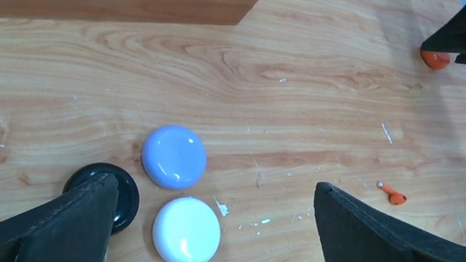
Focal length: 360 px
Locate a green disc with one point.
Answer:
Not in view
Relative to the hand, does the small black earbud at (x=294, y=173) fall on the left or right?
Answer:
Can't see any small black earbud
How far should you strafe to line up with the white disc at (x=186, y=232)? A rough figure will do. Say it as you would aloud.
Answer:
Two centimetres to the left
